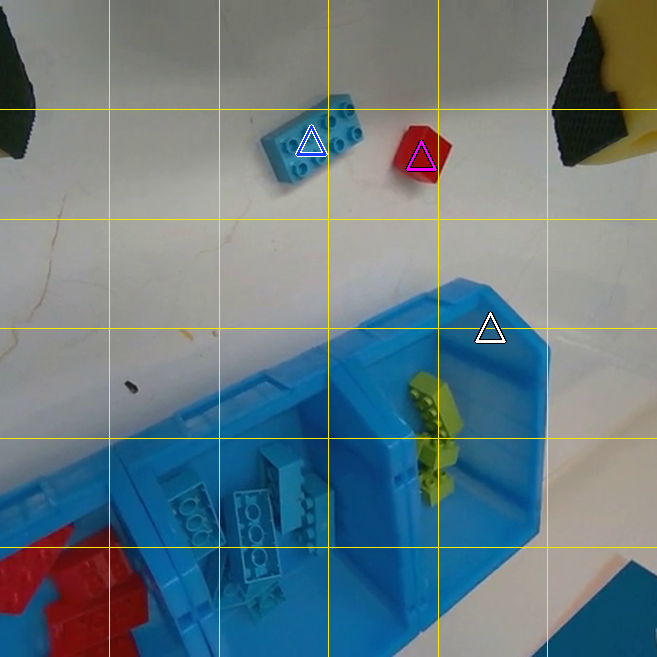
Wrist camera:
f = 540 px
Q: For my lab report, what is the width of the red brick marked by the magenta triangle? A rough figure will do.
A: 4 centimeters
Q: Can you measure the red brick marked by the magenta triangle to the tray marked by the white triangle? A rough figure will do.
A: 15 centimeters
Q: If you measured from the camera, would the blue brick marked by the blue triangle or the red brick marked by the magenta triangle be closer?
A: the blue brick
